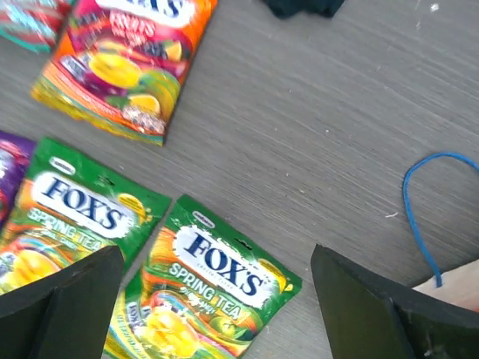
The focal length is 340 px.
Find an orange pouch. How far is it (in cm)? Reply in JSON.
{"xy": [124, 65], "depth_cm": 32.1}
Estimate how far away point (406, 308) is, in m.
0.079
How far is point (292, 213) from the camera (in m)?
0.332
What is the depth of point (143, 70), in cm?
32.0
